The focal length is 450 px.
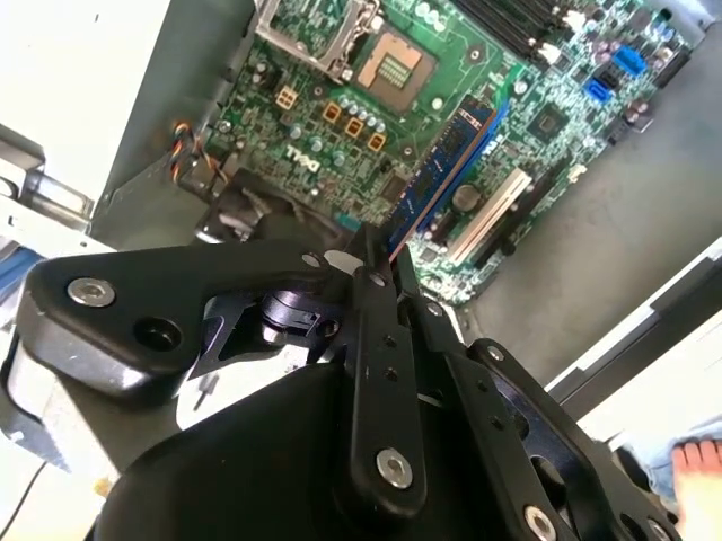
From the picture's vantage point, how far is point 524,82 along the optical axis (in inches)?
11.77

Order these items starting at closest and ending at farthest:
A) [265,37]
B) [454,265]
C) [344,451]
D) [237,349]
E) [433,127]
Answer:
[344,451] → [237,349] → [265,37] → [433,127] → [454,265]

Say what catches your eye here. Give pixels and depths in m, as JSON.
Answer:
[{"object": "ram", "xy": [450, 158], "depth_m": 0.140}]

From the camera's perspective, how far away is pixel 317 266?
0.374 feet

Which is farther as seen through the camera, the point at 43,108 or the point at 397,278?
the point at 43,108

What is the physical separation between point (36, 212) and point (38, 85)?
0.05m

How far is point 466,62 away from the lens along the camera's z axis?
0.29 metres

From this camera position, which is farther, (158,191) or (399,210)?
(158,191)

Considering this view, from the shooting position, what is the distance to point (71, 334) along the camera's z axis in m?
0.06

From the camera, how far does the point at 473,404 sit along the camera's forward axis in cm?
8.4

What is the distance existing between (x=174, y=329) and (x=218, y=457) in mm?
24

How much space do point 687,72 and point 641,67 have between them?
2.9 centimetres

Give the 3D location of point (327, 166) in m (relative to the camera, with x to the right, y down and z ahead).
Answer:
(-0.024, -0.076, 0.328)

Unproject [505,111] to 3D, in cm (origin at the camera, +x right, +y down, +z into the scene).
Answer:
(10.1, -11.0, 30.7)

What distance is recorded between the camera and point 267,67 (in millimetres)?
292

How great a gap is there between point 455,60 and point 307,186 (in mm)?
134

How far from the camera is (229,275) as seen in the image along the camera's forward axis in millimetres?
91

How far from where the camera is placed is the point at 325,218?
29.5 centimetres
